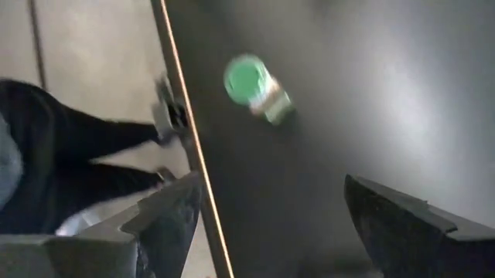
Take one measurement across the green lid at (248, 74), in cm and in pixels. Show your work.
Real span ≈ 4.4 cm
Edge pixels: (228, 93), (262, 62)
Apparent span = √((262 − 228)² + (93 − 62)²) = 46 px
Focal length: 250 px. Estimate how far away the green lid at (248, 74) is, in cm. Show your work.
Depth = focal length × real span ÷ apparent span = 250 × 4.4 ÷ 46 = 23.9 cm
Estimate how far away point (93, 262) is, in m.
0.046
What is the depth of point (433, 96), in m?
0.276
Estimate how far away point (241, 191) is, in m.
0.347
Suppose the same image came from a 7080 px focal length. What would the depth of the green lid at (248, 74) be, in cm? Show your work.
Depth = focal length × real span ÷ apparent span = 7080 × 4.4 ÷ 46 = 677.2 cm
